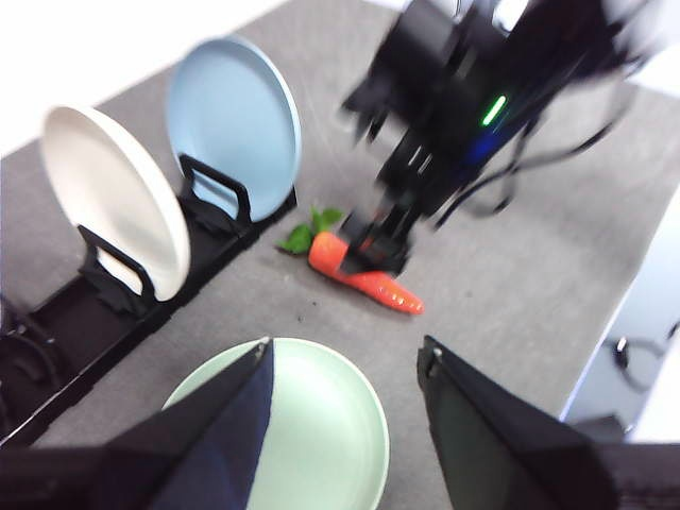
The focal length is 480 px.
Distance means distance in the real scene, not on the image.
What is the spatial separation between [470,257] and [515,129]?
24.6 centimetres

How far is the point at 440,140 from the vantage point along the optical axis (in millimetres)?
344

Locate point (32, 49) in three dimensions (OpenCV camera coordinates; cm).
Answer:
(-43.2, -28.3, 66.1)

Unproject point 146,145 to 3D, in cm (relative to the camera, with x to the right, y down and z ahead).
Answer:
(-29.2, -16.1, 70.3)

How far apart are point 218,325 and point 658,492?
0.488 metres

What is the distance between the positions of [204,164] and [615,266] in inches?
18.83

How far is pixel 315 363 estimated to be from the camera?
1.505ft

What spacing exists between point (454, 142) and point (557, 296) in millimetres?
264

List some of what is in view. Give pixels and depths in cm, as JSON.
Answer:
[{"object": "blue plate", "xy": [236, 112], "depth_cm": 54.8}]

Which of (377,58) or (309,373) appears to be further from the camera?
(309,373)

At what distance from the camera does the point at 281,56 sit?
85.3 centimetres

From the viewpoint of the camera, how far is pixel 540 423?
8.5cm

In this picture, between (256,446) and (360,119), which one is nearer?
(256,446)

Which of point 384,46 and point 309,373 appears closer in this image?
point 384,46

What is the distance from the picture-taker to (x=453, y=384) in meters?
0.102

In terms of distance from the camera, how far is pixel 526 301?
0.517 metres

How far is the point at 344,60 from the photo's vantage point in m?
0.839

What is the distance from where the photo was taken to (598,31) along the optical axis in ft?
0.869
